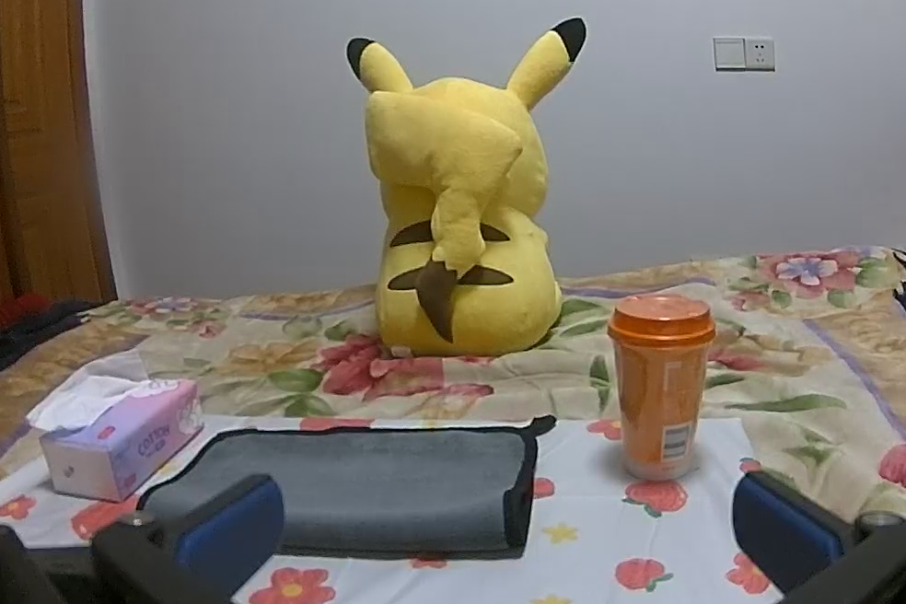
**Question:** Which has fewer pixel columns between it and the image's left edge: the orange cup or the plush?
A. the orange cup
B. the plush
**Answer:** B.

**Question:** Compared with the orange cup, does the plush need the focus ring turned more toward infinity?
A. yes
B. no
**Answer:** A.

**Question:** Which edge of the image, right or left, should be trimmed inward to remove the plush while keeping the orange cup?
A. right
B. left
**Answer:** B.

